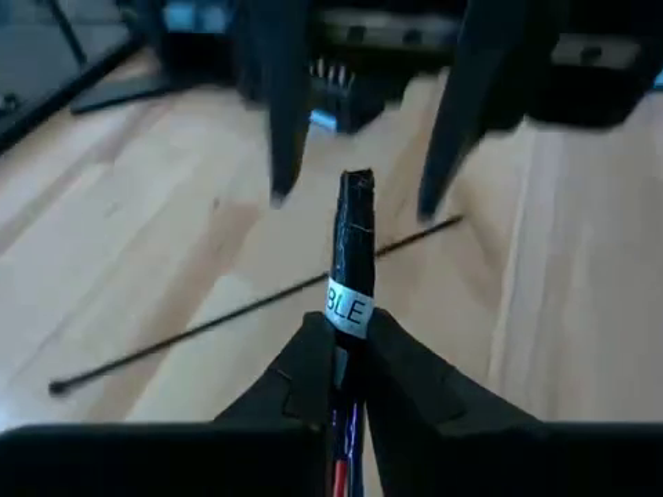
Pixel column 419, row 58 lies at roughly 172 mm from the camera.
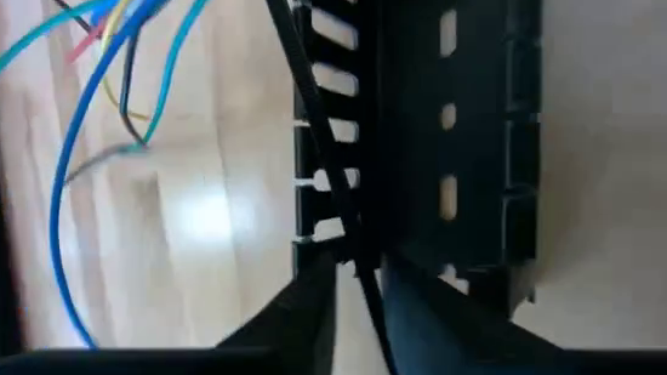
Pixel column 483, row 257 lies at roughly 118 mm from the camera.
